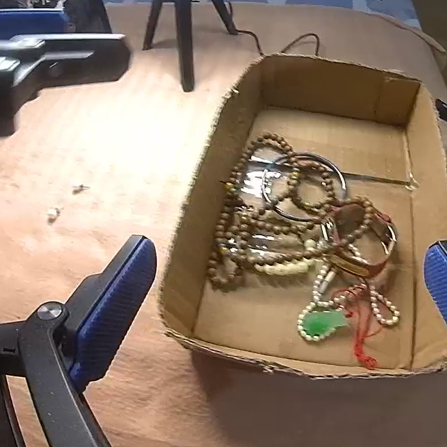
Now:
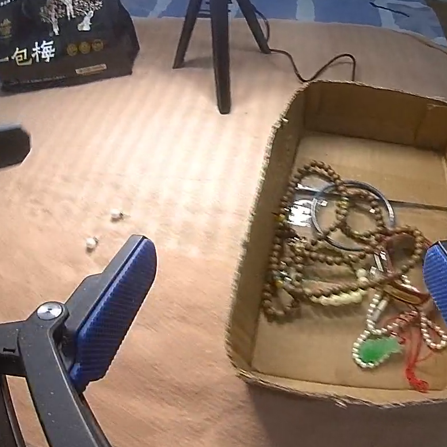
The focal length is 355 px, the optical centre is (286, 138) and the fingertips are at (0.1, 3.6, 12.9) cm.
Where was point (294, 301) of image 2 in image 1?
[238, 269]
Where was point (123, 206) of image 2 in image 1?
[84, 179]
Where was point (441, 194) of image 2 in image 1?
[399, 168]
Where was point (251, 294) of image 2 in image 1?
[196, 261]
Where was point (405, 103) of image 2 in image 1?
[362, 76]
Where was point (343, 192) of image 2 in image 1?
[295, 163]
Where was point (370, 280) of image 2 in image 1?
[316, 250]
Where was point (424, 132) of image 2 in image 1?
[383, 106]
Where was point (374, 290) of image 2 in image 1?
[321, 260]
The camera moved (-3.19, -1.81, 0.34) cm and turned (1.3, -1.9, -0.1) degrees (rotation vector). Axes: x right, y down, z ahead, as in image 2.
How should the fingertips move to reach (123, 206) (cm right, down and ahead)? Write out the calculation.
In image 1: (84, 179)
Lens distortion: too large to triangulate
Depth: about 30.2 cm
Right of the camera: about -15.2 cm
Down from the camera: about 6.4 cm
Offset = (right, down, depth) - fingertips = (-15.2, 6.4, 30.2) - (0.1, 3.6, 12.9) = (-15.3, 2.8, 17.3) cm
Would closing now pinch that exact spot? no
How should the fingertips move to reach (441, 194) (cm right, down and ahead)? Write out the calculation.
In image 1: (399, 168)
Lens distortion: too large to triangulate
Depth: about 31.3 cm
Right of the camera: about 14.8 cm
Down from the camera: about 5.3 cm
Offset = (right, down, depth) - fingertips = (14.8, 5.3, 31.3) - (0.1, 3.6, 12.9) = (14.7, 1.7, 18.4) cm
Would closing now pinch that exact spot? no
